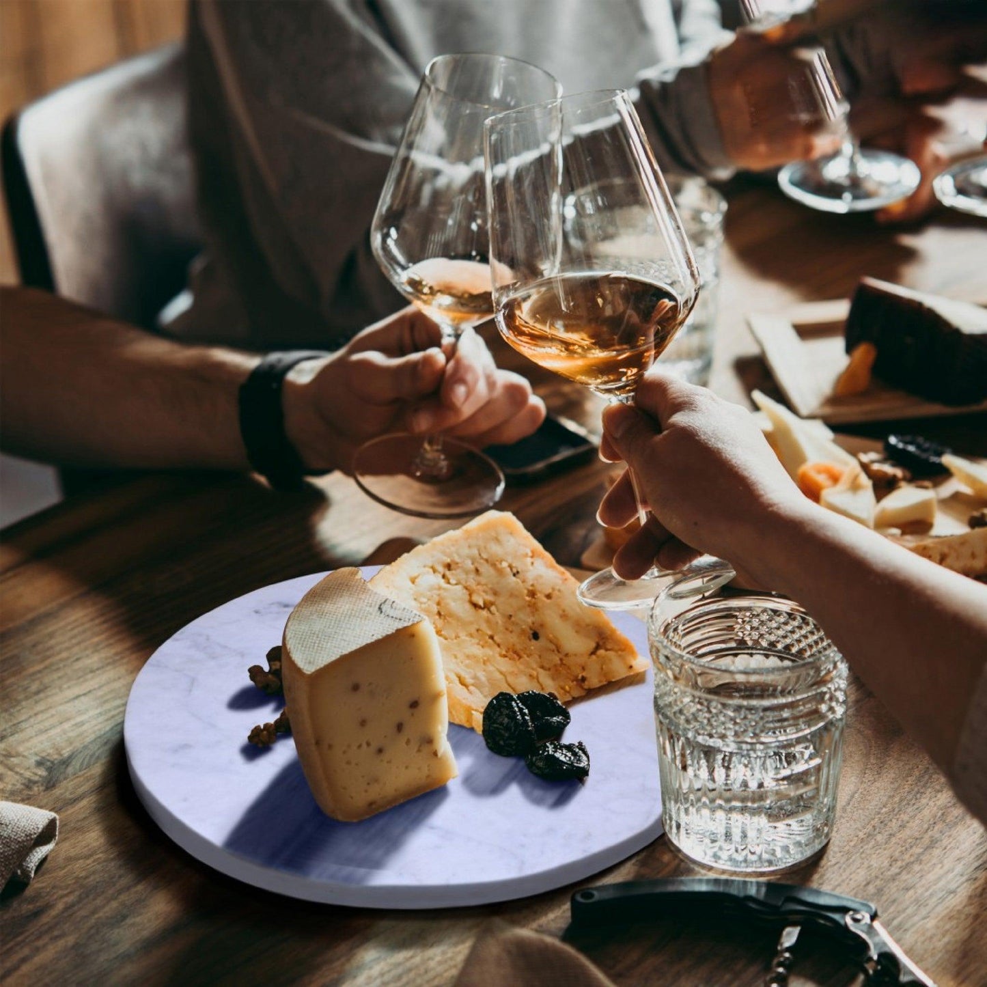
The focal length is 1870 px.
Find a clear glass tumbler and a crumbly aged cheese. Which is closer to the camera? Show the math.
Clear glass tumbler: at (747, 729), depth: about 75.2 cm
Crumbly aged cheese: at (505, 617), depth: about 91.0 cm
Depths: 75.2 < 91.0
Closer: clear glass tumbler
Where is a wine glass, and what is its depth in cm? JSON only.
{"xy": [587, 261], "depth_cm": 83.4}
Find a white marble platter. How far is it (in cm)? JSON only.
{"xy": [396, 841], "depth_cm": 79.0}
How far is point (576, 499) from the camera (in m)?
1.068
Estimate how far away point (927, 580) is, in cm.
70.6
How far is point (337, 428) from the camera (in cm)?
112.1
